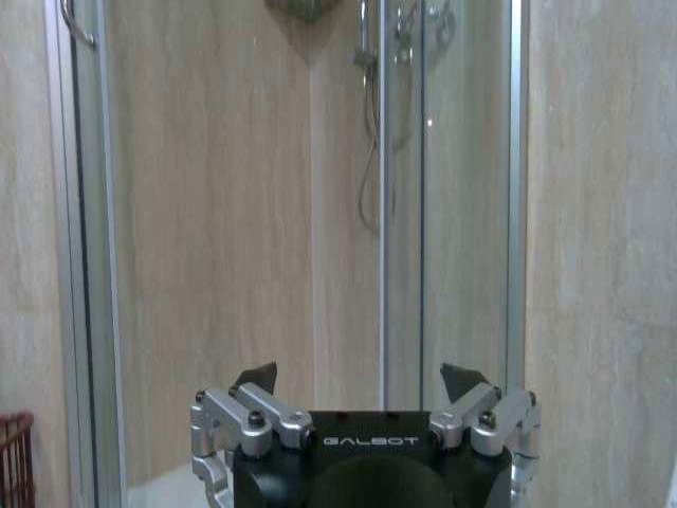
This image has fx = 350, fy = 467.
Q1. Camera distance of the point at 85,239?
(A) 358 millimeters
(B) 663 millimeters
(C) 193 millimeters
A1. (B) 663 millimeters

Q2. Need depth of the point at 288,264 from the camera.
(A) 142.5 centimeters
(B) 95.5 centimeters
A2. (A) 142.5 centimeters

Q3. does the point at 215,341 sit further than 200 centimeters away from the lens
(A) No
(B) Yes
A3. (A) No

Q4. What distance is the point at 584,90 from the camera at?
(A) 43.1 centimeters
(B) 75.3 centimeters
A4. (B) 75.3 centimeters

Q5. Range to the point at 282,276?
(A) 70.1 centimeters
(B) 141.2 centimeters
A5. (B) 141.2 centimeters

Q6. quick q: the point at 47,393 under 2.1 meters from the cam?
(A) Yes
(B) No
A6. (A) Yes

